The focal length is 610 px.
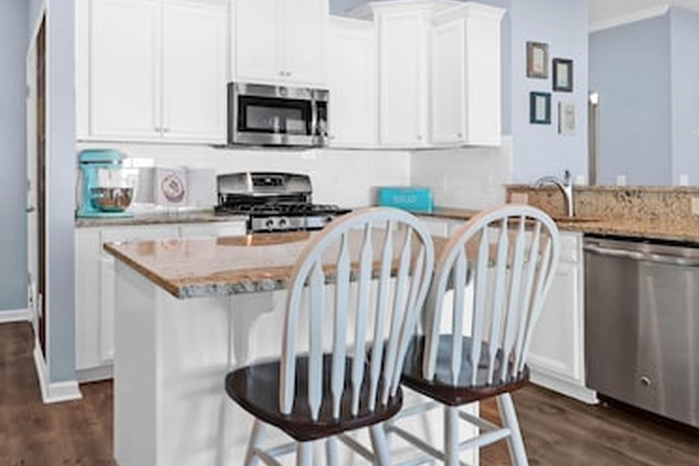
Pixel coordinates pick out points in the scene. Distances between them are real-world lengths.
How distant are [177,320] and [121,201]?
2.01 metres

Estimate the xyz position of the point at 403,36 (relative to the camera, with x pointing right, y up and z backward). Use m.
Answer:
(0.38, 1.45, -4.44)

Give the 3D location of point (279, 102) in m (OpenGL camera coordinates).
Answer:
(-0.48, 0.88, -3.98)

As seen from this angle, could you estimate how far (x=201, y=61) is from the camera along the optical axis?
3694mm

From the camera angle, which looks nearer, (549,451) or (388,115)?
(549,451)

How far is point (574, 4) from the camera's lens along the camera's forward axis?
15.0ft

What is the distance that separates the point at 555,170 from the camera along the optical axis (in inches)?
179

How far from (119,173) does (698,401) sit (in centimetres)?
305

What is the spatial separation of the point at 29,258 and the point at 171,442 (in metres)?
3.30

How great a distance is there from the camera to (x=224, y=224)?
11.4 feet

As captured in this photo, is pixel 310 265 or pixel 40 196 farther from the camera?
pixel 40 196

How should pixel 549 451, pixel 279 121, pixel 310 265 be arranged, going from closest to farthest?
1. pixel 310 265
2. pixel 549 451
3. pixel 279 121

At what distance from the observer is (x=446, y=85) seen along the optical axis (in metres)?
4.35

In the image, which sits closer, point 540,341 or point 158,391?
point 158,391

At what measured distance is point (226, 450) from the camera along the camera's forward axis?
1.76 metres

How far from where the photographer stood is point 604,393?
318 cm

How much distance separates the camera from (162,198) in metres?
3.92

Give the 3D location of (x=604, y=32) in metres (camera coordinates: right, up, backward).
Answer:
(2.53, 2.03, -6.28)

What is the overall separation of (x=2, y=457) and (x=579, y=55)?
439 centimetres

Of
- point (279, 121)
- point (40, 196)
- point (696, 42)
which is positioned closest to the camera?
point (40, 196)

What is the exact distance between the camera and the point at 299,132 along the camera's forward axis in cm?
407

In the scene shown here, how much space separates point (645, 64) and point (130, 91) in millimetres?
4850

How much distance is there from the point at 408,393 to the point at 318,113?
8.08ft
